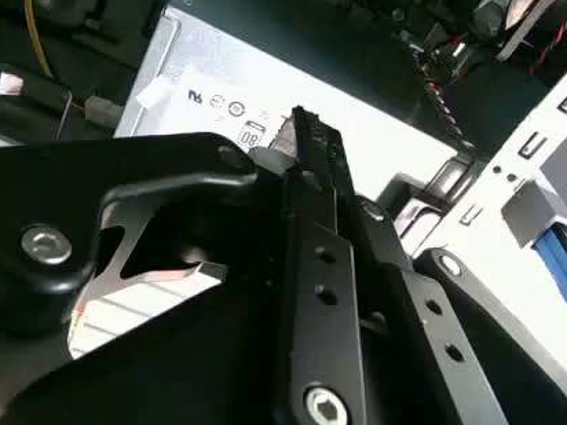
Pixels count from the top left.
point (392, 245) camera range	11.1 cm
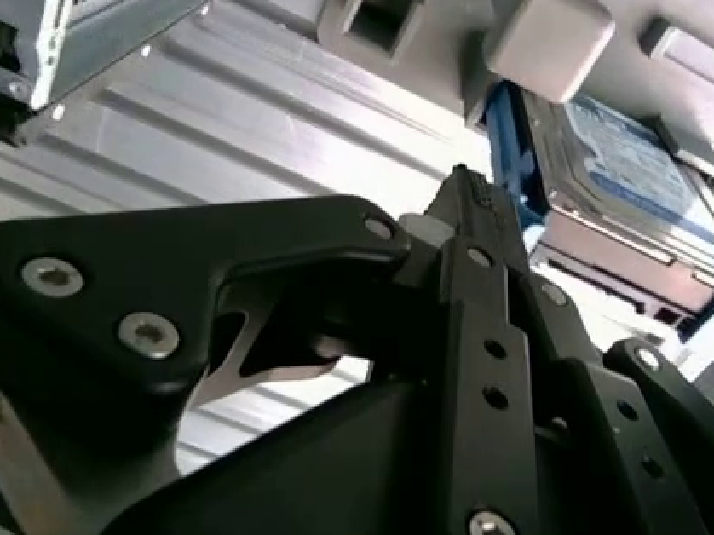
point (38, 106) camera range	19.1 cm
